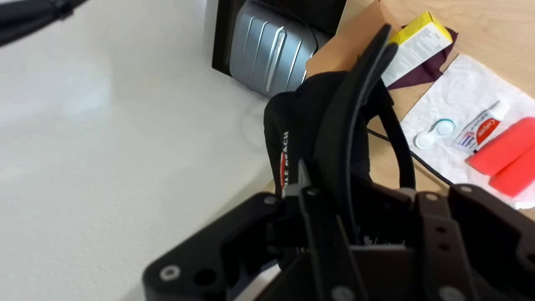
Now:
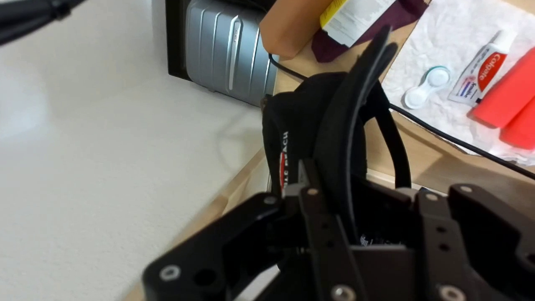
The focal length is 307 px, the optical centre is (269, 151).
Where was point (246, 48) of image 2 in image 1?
[287, 57]
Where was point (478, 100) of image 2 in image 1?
[475, 151]
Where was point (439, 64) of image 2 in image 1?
[447, 117]
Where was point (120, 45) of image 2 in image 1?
[174, 40]
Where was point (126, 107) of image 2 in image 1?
[173, 96]
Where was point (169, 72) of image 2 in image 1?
[213, 66]
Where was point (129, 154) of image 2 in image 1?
[175, 141]
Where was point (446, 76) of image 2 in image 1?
[451, 128]
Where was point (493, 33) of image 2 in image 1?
[493, 102]
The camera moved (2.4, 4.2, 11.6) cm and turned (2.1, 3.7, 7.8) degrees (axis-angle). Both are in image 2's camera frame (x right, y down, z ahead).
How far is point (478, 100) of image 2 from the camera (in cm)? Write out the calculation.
Same point in image 1: (475, 151)
Lens distortion: small
Corrected for the turn = (475, 151) rotated by (-2.1, -3.7, -7.8) degrees = (446, 136)
Disparity in y = 136 - 100 = 36 px
Pixels from centre = 136 - 151 = -15 px
Depth = (focal length · move down - pixels from centre · move ahead) / disparity = (307 · 4.2 - (-15) · 11.6) / 36 = (1289.4 - (-174)) / 36 = 1463.4 / 36 = 40.7 cm
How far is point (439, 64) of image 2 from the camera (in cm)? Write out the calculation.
Same point in image 1: (447, 117)
Lens distortion: small
Corrected for the turn = (447, 117) rotated by (-2.1, -3.7, -7.8) degrees = (416, 108)
Disparity in y = 108 - 64 = 44 px
Pixels from centre = 108 - 151 = -43 px
Depth = (focal length · move down - pixels from centre · move ahead) / disparity = (307 · 4.2 - (-43) · 11.6) / 44 = (1289.4 - (-498.8)) / 44 = 1788.2 / 44 = 40.6 cm
